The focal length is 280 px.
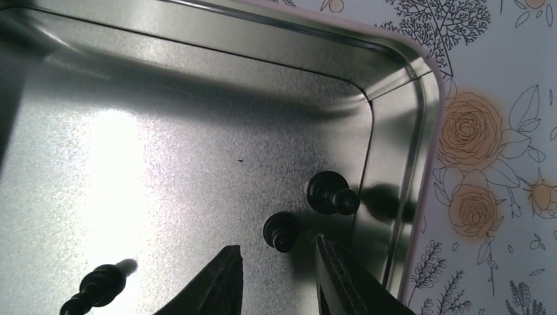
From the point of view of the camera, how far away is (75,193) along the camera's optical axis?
0.125 meters

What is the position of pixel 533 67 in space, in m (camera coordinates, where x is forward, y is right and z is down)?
(0.143, 0.130, -0.048)

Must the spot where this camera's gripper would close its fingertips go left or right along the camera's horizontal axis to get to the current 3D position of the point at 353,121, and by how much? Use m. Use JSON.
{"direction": "right", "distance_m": 0.033}

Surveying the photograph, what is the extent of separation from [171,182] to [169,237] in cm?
2.5

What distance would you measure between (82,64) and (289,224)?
0.380 feet

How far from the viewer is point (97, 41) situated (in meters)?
0.124

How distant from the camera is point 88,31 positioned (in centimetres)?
12.3

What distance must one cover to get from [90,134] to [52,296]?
7.4 centimetres

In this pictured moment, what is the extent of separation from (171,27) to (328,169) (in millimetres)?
91

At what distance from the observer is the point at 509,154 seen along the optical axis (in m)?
0.143

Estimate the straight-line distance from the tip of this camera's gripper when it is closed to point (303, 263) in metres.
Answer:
0.041

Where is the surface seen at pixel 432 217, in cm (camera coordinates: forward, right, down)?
(14.1, 7.7, 2.9)

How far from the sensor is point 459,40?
0.461ft

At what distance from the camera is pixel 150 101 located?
0.126 m

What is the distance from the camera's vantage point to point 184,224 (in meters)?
0.128

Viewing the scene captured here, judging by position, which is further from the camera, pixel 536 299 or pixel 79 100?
pixel 536 299

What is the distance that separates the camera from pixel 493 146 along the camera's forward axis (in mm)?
143

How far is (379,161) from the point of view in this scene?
0.410ft

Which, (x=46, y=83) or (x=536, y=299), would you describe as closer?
(x=46, y=83)

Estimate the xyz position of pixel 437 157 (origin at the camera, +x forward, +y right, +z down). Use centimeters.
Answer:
(14.1, 7.9, -0.1)

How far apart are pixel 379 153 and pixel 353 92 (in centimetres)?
3.1

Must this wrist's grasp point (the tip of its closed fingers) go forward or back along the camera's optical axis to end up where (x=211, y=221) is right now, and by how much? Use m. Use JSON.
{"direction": "forward", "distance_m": 0.033}

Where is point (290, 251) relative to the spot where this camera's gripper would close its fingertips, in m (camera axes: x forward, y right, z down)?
(0.036, 0.003, 0.009)

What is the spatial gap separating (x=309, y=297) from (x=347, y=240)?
32 millimetres
